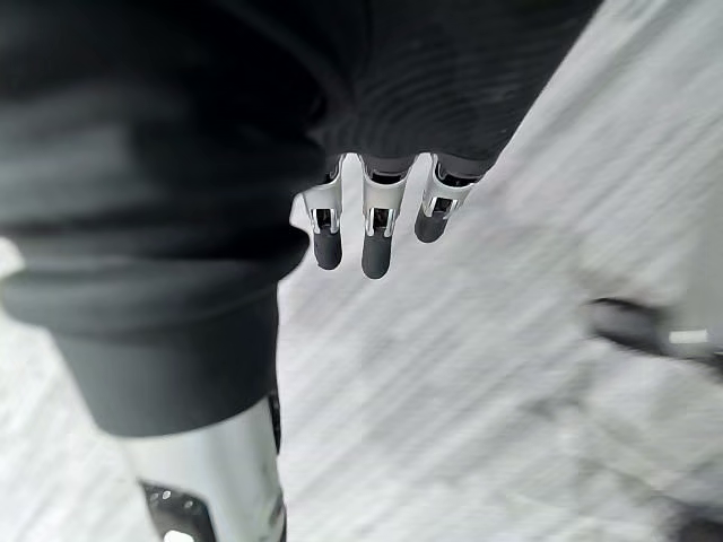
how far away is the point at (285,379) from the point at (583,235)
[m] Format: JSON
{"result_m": 0.576}

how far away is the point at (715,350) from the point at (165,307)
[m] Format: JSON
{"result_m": 0.576}

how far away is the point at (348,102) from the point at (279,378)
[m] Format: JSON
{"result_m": 0.698}

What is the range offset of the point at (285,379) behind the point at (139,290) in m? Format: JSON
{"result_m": 0.652}

